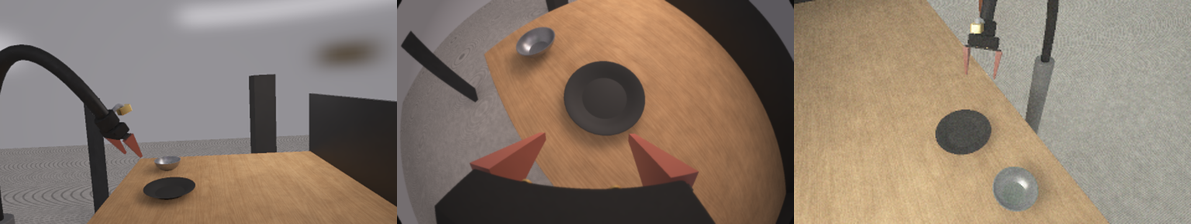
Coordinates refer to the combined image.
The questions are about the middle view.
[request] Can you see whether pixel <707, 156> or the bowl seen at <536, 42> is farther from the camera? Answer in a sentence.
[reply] Looking at pixel <707, 156> and the bowl seen at <536, 42>, the one further back is the bowl seen at <536, 42>.
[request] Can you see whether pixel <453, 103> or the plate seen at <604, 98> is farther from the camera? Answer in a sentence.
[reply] Looking at pixel <453, 103> and the plate seen at <604, 98>, the one further back is pixel <453, 103>.
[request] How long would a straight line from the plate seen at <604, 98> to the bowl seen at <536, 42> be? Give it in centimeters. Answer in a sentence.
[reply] A straight line from the plate seen at <604, 98> to the bowl seen at <536, 42> would be 29.2cm long.
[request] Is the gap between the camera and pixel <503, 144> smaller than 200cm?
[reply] yes
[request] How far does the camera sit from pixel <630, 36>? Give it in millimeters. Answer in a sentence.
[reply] Pixel <630, 36> sits 403mm from the camera.
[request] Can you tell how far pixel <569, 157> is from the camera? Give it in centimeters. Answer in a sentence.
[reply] Pixel <569, 157> appears at a camera distance of 28.3cm.
